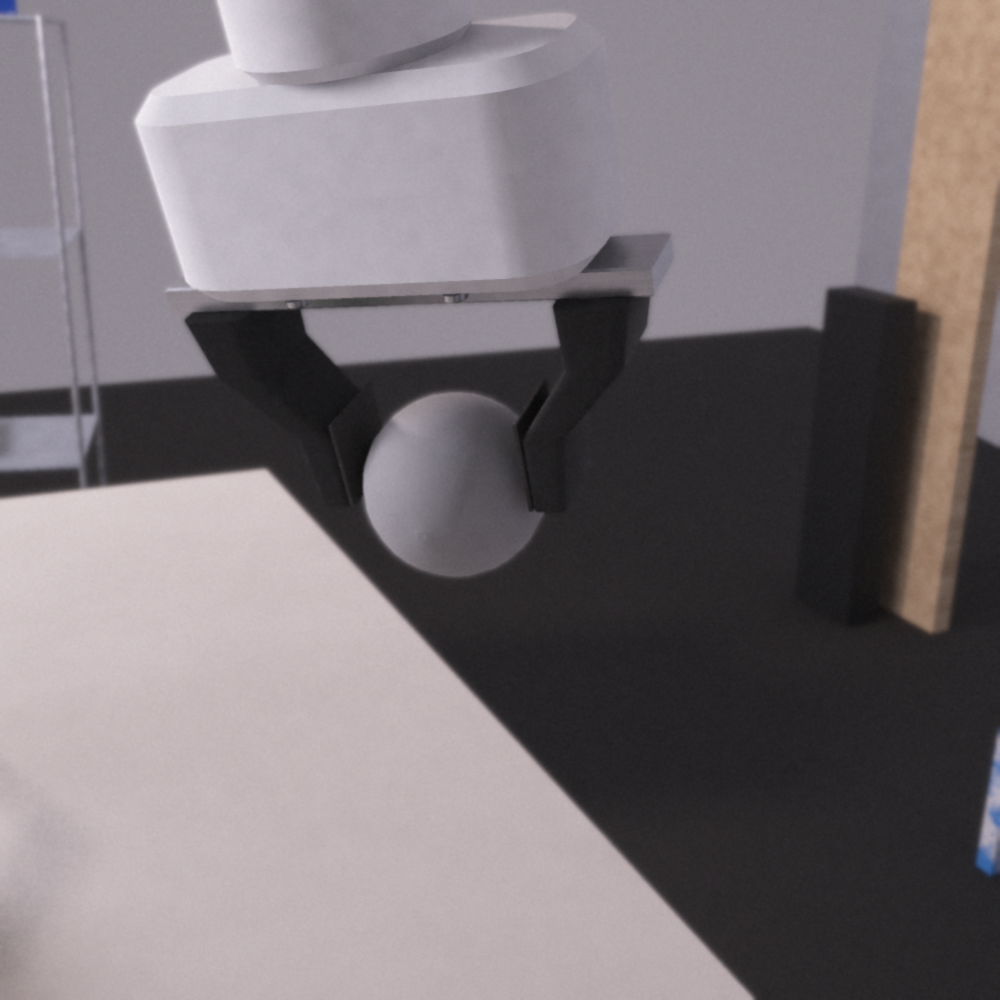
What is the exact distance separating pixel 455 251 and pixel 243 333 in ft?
0.196

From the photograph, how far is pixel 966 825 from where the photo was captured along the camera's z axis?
2.110 metres

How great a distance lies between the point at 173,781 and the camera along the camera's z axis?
1.665 ft

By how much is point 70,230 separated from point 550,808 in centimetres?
171.5

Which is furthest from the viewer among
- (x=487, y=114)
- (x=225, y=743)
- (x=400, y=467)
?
(x=225, y=743)

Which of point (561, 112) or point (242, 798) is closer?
point (561, 112)

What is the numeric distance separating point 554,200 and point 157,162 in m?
0.078

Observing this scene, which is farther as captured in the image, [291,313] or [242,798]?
[242,798]

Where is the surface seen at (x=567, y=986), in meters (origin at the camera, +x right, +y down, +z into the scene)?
(0.021, 0.154, 0.400)

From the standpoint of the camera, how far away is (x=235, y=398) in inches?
182.24

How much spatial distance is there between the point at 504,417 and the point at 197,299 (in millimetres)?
70

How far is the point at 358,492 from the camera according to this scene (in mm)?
285

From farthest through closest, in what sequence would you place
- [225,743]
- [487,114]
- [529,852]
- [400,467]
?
[225,743] > [529,852] > [400,467] > [487,114]

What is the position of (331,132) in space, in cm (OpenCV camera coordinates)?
(-3.0, -6.5, 22.2)

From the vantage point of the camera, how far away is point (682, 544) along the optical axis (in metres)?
3.316

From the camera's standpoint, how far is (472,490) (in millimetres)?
264

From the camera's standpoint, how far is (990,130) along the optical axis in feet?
8.181

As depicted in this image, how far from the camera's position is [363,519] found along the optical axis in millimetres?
3447

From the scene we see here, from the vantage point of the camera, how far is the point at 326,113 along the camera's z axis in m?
0.221

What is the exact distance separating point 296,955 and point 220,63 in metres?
0.284

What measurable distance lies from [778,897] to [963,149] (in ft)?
5.095

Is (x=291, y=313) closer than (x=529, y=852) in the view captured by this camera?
Yes

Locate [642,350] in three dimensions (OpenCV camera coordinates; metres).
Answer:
(0.625, -0.655, 5.537)
